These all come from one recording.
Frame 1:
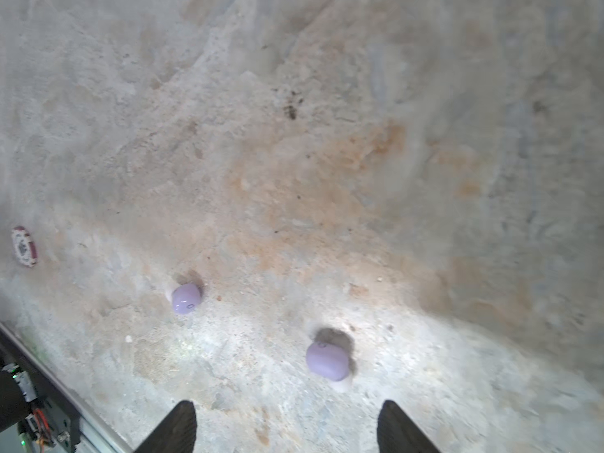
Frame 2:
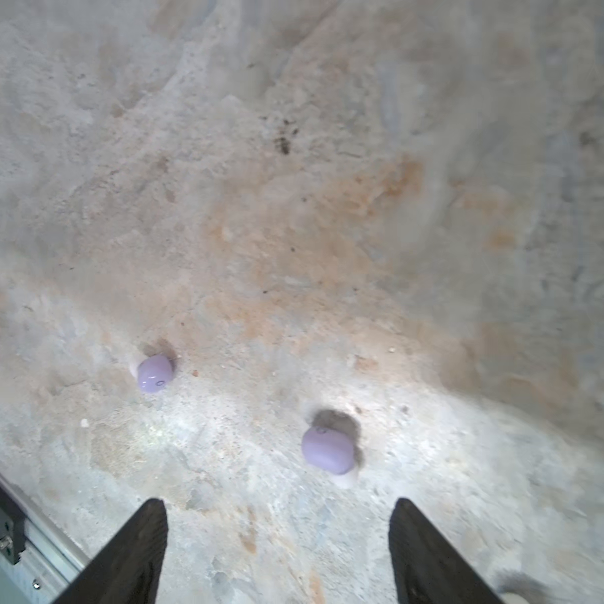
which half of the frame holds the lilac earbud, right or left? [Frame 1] Left.
